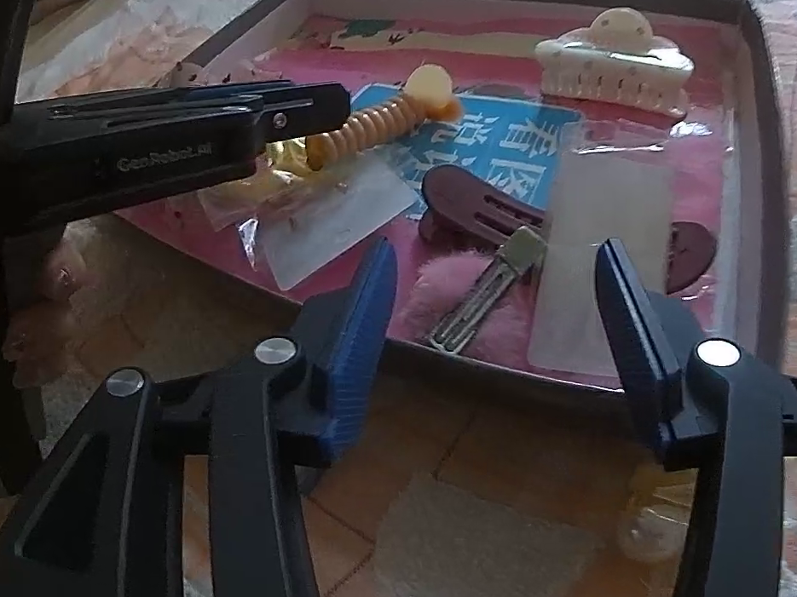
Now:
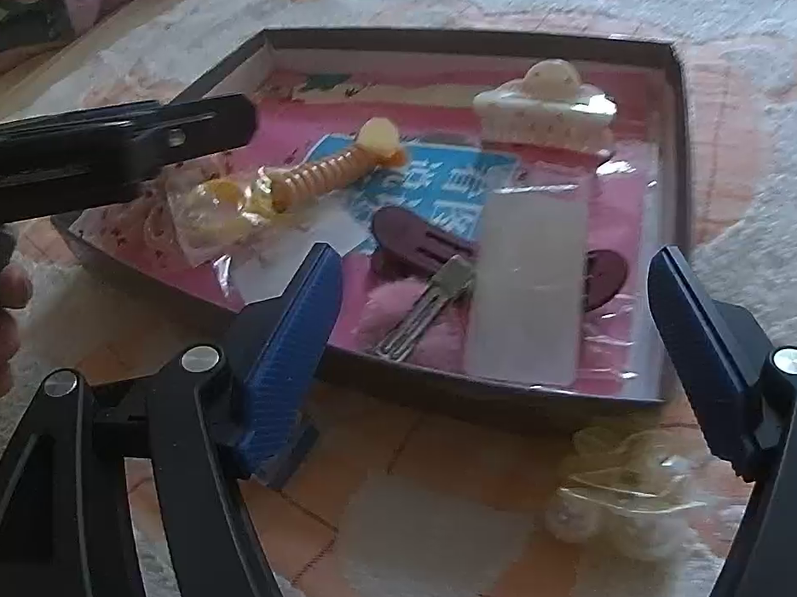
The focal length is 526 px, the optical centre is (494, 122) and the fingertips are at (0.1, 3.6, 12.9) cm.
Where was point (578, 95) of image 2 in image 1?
[650, 47]
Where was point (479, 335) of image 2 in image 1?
[547, 321]
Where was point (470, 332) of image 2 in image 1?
[538, 317]
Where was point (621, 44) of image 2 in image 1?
out of view
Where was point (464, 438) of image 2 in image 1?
[523, 438]
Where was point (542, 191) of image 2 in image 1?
[622, 152]
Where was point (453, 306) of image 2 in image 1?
[518, 285]
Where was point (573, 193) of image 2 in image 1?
[657, 156]
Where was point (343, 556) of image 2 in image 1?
[379, 573]
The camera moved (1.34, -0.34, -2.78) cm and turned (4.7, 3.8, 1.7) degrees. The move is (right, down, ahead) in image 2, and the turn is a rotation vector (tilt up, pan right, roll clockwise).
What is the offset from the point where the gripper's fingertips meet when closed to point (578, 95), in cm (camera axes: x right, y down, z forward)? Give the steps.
Match in image 1: (650, 47)
Lens distortion: too large to triangulate
Depth: about 27.5 cm
Right of the camera = (x - centre x) * depth / focal length = (578 - 494) * 27.5 / 526 = 4.4 cm
Down from the camera = (y - centre y) * depth / focal length = (95 - 122) * 27.5 / 526 = -1.4 cm
Offset = (right, down, depth) - fingertips = (4.4, -1.4, 27.5) - (0.1, 3.6, 12.9) = (4.3, -5.0, 14.6) cm
Between the fingers? no
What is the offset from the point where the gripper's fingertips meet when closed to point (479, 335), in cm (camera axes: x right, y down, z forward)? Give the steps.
Match in image 1: (547, 321)
Lens distortion: too large to triangulate
Depth: about 16.9 cm
Right of the camera: about -0.5 cm
Down from the camera: about 7.3 cm
Offset = (right, down, depth) - fingertips = (-0.5, 7.3, 16.9) - (0.1, 3.6, 12.9) = (-0.6, 3.7, 4.0) cm
Between the fingers? no
